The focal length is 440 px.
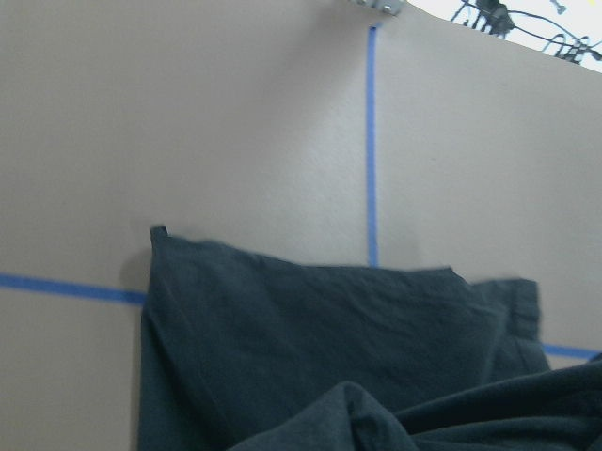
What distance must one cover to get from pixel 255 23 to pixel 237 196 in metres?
0.194

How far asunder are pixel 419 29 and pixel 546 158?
19.6 centimetres

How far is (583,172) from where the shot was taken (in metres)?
0.466

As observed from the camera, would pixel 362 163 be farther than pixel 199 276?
Yes

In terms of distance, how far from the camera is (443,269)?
379 mm

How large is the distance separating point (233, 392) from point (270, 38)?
0.334m

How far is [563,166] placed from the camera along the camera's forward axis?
46.2 centimetres

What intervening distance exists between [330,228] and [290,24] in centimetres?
22.6

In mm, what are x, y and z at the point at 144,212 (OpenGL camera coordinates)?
(-123, 12, -344)

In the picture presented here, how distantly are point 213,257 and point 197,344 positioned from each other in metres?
0.066

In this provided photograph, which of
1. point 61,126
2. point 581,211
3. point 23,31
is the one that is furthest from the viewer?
point 581,211

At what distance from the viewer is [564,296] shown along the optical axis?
0.401 meters

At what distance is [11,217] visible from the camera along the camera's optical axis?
32.0 cm

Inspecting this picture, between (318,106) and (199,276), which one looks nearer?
(199,276)

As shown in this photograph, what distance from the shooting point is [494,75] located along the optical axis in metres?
0.490

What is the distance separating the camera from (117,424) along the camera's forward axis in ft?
0.941

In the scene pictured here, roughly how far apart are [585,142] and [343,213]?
30.7 cm

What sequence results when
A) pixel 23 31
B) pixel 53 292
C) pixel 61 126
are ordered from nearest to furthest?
pixel 53 292, pixel 61 126, pixel 23 31

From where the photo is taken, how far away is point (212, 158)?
0.375 meters

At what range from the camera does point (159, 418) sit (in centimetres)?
29.1

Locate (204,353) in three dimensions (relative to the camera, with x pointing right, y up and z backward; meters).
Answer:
(-0.068, -0.089, -0.309)

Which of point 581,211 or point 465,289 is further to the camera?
point 581,211

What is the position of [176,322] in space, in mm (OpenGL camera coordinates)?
(-90, -68, -315)
